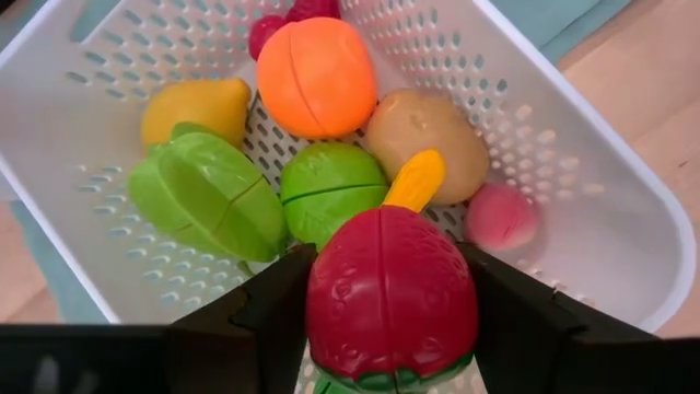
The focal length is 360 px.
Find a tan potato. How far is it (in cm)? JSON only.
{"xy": [431, 129], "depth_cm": 14.3}
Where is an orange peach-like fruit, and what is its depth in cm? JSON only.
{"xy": [317, 76], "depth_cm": 13.8}
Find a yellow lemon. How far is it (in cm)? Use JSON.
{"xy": [197, 107], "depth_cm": 15.6}
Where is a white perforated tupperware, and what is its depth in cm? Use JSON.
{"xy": [569, 187], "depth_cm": 12.2}
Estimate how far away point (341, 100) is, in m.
0.141
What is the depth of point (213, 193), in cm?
13.6
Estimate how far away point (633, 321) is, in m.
0.095
